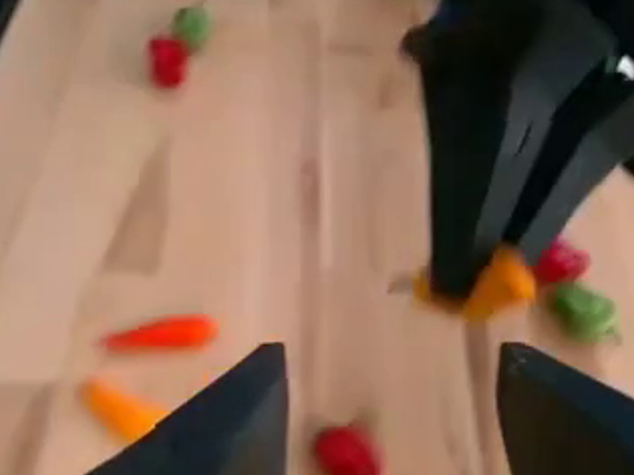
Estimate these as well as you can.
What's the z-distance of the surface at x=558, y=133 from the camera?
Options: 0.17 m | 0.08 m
0.17 m
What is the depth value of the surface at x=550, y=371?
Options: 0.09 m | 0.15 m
0.09 m
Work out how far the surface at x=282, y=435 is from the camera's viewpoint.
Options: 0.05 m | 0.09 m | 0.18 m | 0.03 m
0.09 m
